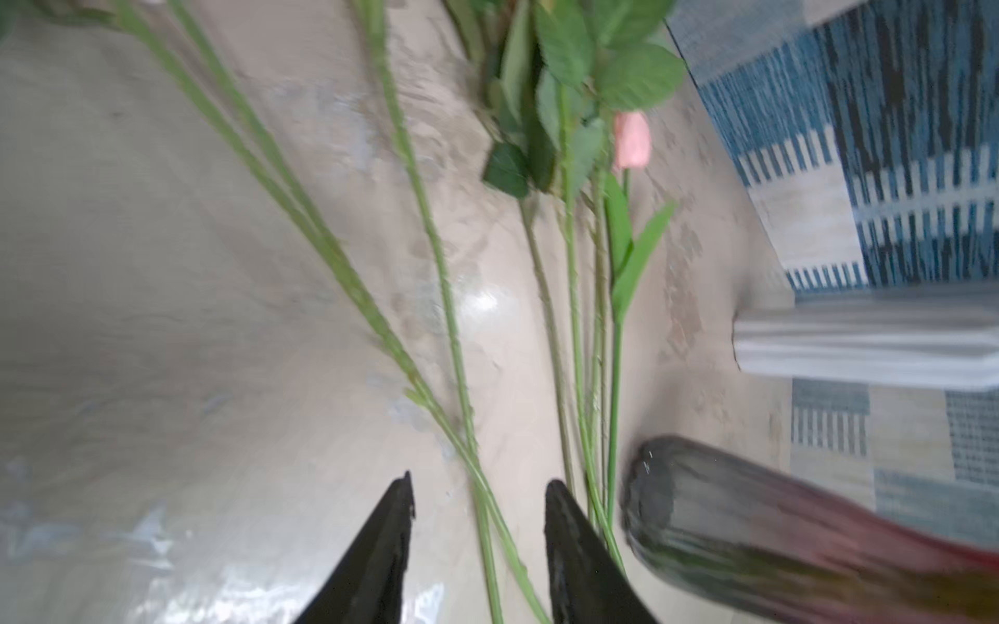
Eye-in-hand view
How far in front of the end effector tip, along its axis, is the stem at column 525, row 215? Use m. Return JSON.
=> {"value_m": 0.164}
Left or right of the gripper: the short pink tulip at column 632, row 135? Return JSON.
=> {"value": "right"}
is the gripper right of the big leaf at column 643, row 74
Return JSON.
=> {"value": false}
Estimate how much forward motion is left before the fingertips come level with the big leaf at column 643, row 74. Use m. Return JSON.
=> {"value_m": 0.169}
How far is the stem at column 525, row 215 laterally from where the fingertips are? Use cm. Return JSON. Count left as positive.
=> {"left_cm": -2.7}
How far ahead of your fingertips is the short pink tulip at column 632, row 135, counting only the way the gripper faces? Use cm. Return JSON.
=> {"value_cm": 23.1}
